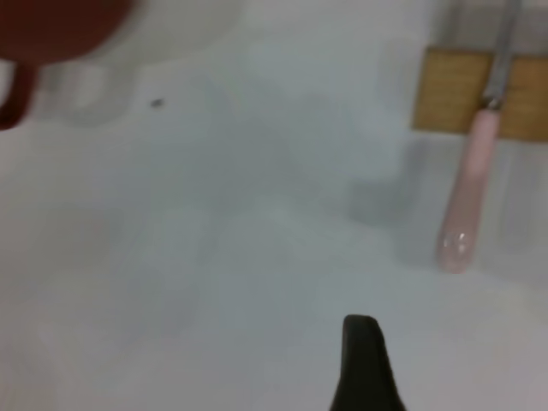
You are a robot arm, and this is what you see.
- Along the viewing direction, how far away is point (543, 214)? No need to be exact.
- Looks like 9in.
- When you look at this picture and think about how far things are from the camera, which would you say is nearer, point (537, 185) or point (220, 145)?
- Point (537, 185), it seems.
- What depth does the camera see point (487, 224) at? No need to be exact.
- It's roughly 9in from the lens.
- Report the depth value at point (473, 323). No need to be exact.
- It's 10in away.
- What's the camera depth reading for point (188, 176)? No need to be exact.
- 11in.
